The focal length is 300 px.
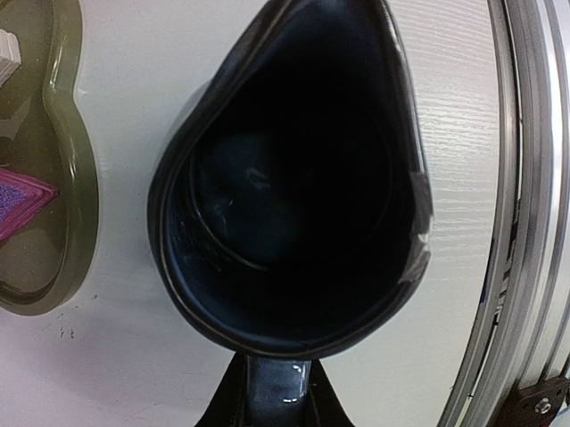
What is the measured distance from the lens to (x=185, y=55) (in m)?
0.132

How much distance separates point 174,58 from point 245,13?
0.140ft

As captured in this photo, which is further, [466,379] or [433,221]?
[466,379]

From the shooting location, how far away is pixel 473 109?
13.5 cm

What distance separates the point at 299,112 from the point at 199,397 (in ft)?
0.582

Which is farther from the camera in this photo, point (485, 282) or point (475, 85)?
point (485, 282)

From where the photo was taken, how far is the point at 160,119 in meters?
0.138

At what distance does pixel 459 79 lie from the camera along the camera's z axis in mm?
133

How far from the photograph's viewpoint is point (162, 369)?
0.534ft

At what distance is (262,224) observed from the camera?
0.127 m

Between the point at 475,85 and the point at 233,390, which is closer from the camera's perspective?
the point at 233,390

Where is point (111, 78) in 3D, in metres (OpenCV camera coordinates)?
(-0.094, -0.073, 0.134)

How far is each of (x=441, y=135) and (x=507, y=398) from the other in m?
0.195

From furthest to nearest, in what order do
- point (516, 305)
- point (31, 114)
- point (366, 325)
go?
point (516, 305), point (31, 114), point (366, 325)

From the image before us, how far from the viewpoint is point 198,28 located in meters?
0.130

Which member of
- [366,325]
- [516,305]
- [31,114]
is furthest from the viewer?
[516,305]

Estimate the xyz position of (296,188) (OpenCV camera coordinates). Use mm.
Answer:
(5, -10, 126)

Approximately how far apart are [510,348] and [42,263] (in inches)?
12.30

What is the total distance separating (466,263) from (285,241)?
0.106 meters

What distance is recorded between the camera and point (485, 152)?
0.456 ft

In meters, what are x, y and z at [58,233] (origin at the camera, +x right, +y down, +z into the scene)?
(-0.132, 0.012, 0.143)

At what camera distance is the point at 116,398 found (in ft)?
0.558
